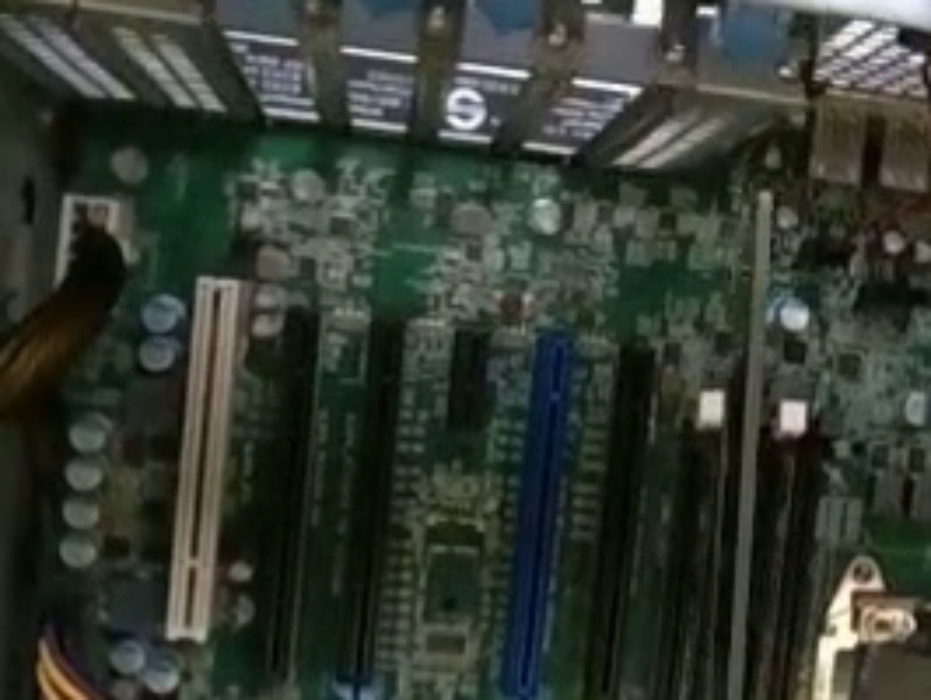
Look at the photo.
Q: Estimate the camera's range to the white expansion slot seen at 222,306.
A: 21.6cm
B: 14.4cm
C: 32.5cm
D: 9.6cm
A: C
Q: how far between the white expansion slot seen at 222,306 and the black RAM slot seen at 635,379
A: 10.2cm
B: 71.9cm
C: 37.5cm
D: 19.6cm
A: A
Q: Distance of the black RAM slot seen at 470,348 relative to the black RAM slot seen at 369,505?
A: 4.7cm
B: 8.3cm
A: A
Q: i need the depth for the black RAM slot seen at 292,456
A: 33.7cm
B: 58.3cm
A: A
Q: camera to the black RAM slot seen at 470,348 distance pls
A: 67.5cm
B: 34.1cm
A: B
